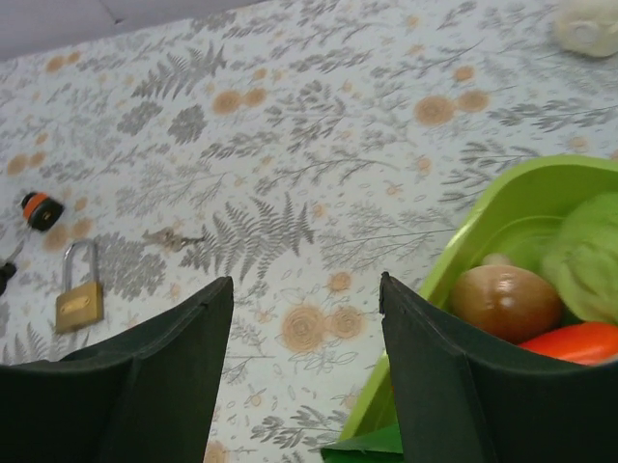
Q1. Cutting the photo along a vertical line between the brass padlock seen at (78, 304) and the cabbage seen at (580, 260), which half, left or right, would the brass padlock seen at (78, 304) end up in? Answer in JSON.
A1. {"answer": "left"}

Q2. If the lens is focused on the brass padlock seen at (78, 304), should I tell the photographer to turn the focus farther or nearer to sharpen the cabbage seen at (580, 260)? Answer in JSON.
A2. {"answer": "nearer"}

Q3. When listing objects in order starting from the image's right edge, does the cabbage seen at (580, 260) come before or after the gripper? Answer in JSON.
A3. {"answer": "before"}

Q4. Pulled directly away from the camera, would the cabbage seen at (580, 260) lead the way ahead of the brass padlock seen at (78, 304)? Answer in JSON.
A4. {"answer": "no"}

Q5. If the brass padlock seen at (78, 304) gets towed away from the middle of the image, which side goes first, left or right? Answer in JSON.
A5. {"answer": "left"}

